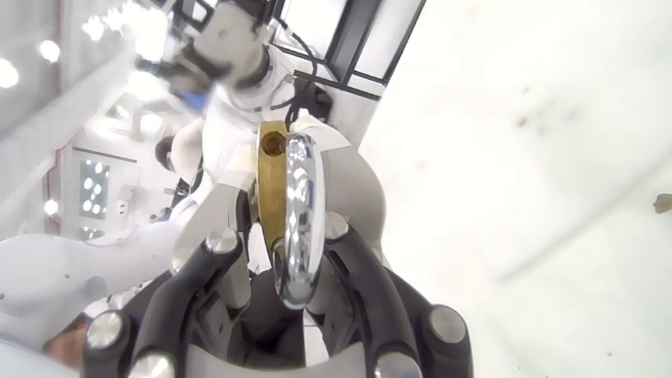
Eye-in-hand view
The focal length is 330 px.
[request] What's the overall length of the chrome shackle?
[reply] In real life, the chrome shackle is about 4.5 cm long.
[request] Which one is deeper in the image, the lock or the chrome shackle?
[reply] Comparing how far the chrome shackle and the lock are from the camera, the farther is the lock.
